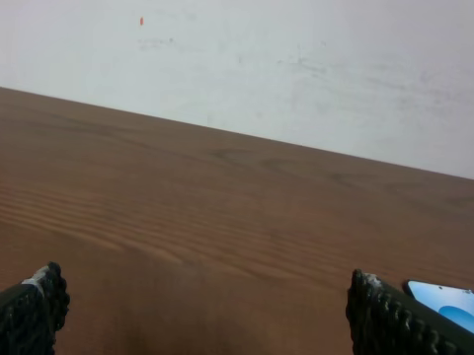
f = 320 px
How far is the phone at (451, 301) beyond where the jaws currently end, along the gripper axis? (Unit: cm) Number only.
16.0
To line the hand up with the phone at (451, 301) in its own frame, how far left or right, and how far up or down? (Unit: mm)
242 right, then 178 down
